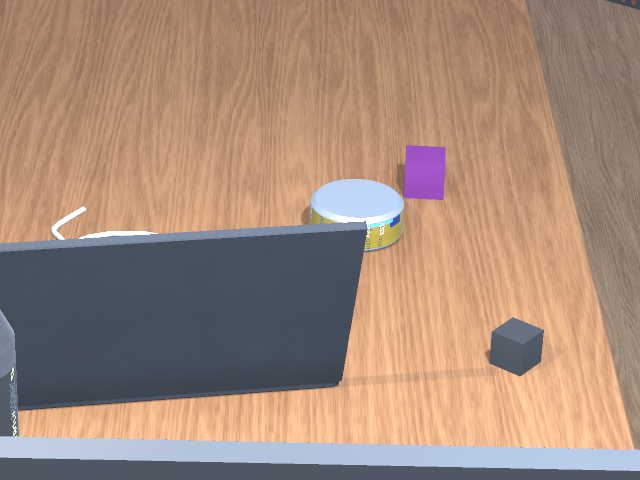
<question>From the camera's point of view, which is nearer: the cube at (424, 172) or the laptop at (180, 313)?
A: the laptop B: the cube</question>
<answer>A: the laptop</answer>
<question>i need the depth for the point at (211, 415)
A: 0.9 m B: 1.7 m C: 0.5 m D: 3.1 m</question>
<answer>B: 1.7 m</answer>
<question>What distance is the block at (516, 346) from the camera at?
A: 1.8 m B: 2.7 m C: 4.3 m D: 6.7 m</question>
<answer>A: 1.8 m</answer>
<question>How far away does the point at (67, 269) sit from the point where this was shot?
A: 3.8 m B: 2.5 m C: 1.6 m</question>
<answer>C: 1.6 m</answer>
